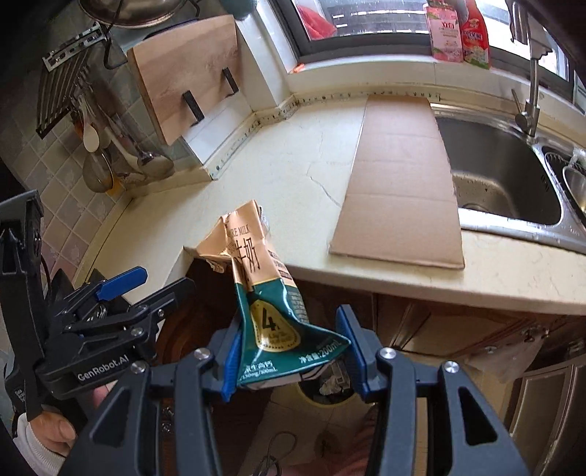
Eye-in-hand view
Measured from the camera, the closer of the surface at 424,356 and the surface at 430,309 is the surface at 430,309.
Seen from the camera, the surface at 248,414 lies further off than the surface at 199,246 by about 566 mm.
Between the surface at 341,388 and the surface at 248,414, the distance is 377 mm.
